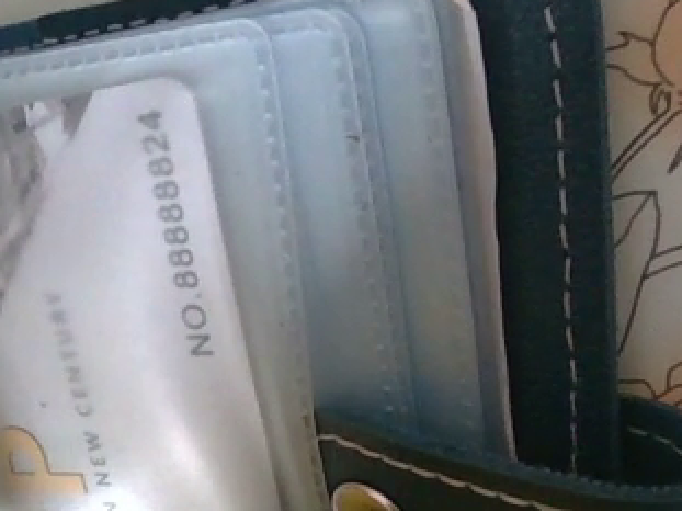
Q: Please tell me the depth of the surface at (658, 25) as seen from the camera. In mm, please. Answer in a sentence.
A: The camera depth at the surface at (658, 25) is 71 mm.
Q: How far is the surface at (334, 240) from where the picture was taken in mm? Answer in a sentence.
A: From where the picture was taken, the surface at (334, 240) is about 78 mm away.
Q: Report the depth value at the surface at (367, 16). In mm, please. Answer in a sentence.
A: The distance between the lens and the surface at (367, 16) is 73 mm.
